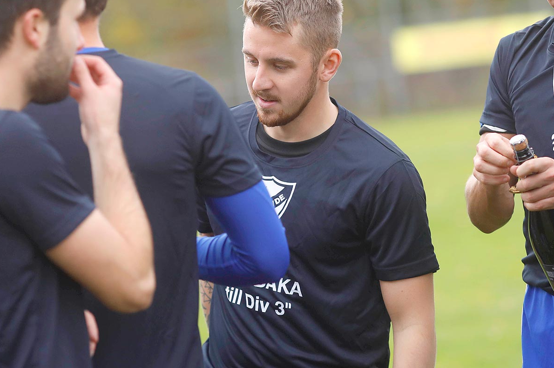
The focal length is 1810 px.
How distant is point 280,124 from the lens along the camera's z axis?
22.6 ft

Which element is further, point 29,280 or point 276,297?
point 276,297

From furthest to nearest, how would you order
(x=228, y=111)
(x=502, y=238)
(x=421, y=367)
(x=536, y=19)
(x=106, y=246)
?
(x=536, y=19), (x=502, y=238), (x=421, y=367), (x=228, y=111), (x=106, y=246)

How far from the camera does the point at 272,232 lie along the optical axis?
5183mm

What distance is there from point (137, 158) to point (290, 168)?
2145mm

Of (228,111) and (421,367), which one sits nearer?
(228,111)

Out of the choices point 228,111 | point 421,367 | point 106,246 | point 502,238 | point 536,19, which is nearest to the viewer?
point 106,246

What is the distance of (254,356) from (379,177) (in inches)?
31.8

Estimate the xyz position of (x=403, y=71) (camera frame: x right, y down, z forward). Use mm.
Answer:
(3924, -3492, 55962)

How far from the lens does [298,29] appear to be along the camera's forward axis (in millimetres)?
7003

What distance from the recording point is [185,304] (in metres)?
4.94

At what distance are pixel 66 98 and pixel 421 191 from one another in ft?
7.36

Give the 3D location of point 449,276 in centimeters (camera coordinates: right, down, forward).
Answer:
(186, 99, 1960)

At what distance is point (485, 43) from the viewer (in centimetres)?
5506

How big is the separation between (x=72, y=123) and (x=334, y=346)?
2129 millimetres

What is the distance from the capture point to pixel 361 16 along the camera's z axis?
63.1m

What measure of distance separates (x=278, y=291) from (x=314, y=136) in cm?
66

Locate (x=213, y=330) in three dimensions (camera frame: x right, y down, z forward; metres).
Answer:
(-0.25, 0.58, 7.16)

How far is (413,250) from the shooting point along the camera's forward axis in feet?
21.5

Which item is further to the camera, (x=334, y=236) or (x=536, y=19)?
(x=536, y=19)

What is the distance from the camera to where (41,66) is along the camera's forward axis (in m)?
4.37

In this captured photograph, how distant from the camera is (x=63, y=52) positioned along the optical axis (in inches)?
174

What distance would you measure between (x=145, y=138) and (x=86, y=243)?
1.99 ft
